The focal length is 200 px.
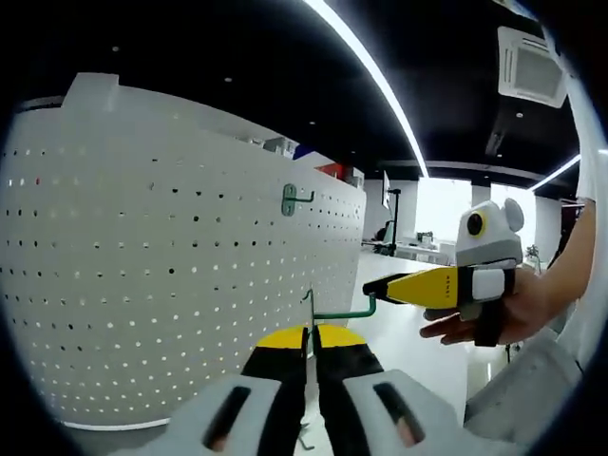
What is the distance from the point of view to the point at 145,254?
139 mm

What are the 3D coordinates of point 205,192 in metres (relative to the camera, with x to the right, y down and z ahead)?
(-0.102, -0.040, 0.181)

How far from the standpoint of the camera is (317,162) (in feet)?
13.97

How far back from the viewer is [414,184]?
187.83 inches

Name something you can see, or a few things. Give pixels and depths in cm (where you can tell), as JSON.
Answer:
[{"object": "thin green hook assembly", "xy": [334, 315]}, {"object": "white perforated mounting plate", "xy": [161, 256], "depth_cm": 15.2}]

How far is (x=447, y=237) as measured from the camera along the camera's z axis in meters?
4.09

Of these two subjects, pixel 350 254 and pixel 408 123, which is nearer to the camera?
pixel 350 254

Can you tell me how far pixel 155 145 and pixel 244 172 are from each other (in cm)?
10.8

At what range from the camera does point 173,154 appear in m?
0.15

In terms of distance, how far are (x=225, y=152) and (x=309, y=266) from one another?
8.67 inches

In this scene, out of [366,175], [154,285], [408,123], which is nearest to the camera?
[154,285]

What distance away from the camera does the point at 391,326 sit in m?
0.53

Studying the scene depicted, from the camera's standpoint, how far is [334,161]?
15.341 feet

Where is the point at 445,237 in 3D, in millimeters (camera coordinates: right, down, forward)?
(3424, 154, 4142)

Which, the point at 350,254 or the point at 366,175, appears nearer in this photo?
the point at 350,254

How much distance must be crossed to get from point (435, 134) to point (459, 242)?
13.086 feet

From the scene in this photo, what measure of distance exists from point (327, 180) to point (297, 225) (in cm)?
10.4

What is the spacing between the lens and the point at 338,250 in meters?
0.40
